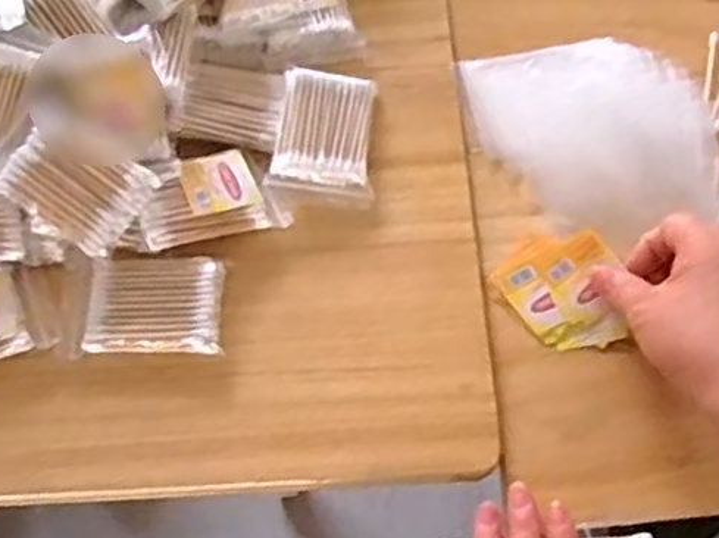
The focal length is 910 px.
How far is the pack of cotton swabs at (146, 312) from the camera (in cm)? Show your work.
Opposite edges: (66, 329), (220, 331)
Physical size ≈ 8.8 cm
Size in the image = √((220 - 66)² + (331 - 329)²) = 154 px
Depth = focal length · physical size / size in the image = 910 · 8.8 / 154 = 52.0 cm
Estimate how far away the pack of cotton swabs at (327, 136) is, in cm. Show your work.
Opposite edges: (327, 72), (328, 203)
Physical size ≈ 8.1 cm
Size in the image = √((328 - 327)² + (203 - 72)²) = 131 px
Depth = focal length · physical size / size in the image = 910 · 8.1 / 131 = 56.3 cm
